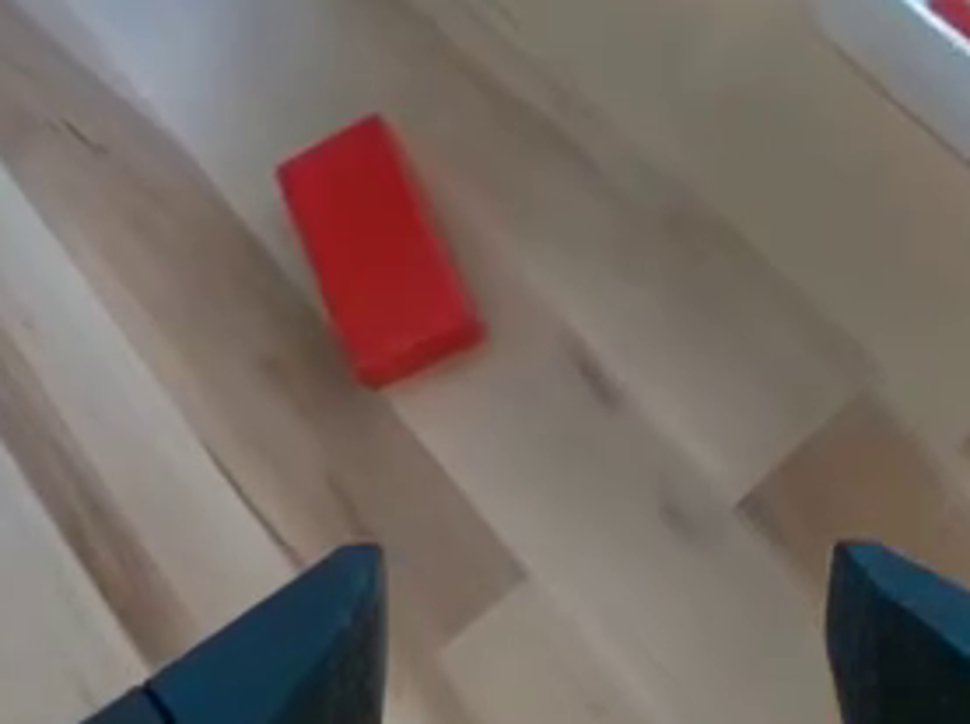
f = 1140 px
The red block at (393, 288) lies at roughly 272 millimeters from the camera.
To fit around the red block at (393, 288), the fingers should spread 31 millimeters.
